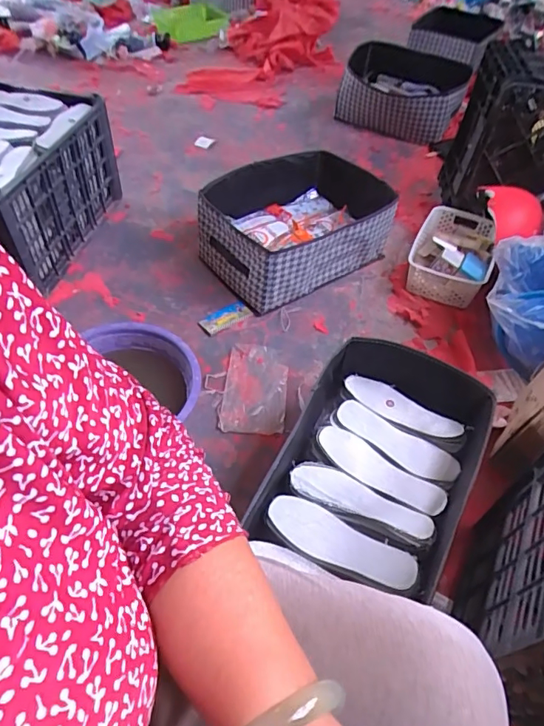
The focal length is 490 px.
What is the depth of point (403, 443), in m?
0.831
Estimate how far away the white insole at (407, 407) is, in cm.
88.4
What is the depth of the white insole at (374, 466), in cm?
80.3
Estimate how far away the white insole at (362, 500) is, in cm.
74.8
